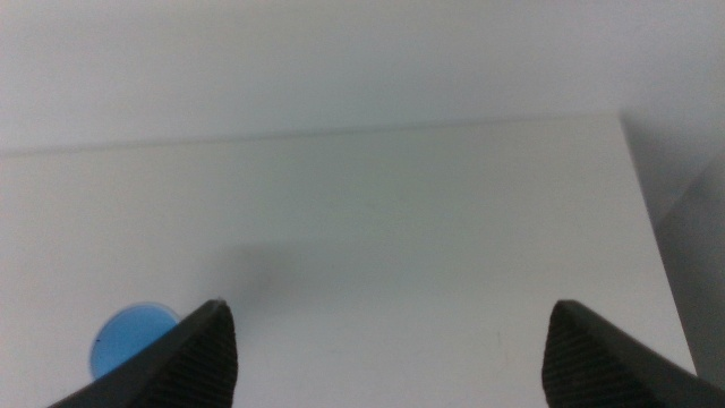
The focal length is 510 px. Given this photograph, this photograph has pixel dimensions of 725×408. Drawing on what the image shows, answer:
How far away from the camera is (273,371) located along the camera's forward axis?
44.6 centimetres

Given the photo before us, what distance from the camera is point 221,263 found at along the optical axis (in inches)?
19.92

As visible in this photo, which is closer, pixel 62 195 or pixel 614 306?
pixel 614 306

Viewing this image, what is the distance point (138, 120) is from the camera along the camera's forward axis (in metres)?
0.540

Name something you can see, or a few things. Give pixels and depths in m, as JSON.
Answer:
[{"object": "cup", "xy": [129, 338], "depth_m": 0.398}]

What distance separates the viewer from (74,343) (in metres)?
0.479

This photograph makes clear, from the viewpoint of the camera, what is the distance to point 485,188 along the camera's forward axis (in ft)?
1.689

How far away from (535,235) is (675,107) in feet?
0.713

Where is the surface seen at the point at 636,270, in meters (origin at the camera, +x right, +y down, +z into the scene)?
(0.249, 0.056, 0.456)

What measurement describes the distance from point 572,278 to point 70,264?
1.602 ft

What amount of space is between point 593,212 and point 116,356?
17.06 inches

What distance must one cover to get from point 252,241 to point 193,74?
170 mm

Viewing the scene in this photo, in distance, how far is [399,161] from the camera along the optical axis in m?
0.543

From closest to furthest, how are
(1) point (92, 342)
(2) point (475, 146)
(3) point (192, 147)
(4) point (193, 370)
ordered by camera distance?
(4) point (193, 370) → (1) point (92, 342) → (2) point (475, 146) → (3) point (192, 147)

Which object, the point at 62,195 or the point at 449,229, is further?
the point at 62,195

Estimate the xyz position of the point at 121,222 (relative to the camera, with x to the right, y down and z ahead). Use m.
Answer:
(-0.247, 0.017, 0.544)

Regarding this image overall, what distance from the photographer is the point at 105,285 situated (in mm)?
508

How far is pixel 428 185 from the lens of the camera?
1.719 ft
